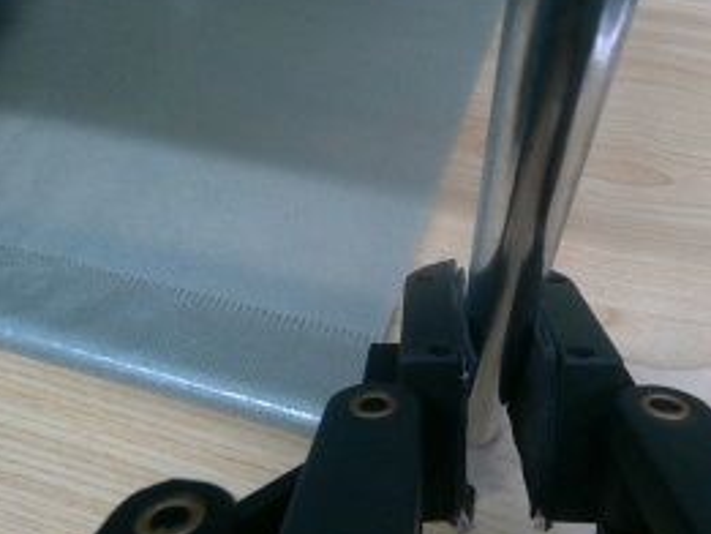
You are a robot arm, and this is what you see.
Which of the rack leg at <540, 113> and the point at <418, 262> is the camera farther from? The point at <418, 262>.
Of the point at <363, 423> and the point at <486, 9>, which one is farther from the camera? The point at <486, 9>.
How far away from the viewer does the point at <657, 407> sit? Roughly 6.9 cm.
